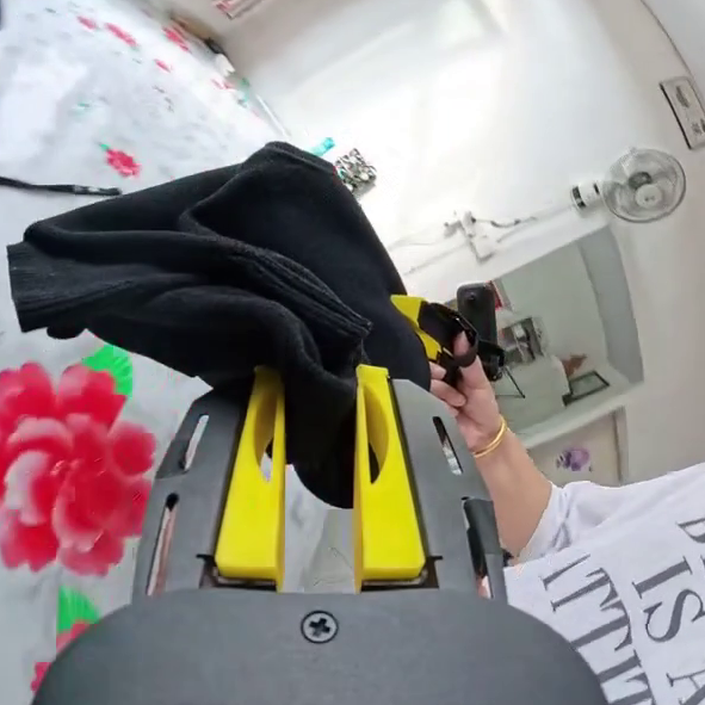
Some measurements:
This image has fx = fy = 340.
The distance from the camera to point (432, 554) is 6.3 centimetres.
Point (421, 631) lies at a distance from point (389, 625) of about 0.6 centimetres.
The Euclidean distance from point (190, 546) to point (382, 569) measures 4.1 centimetres.
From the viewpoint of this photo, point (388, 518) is 7.0 centimetres away.
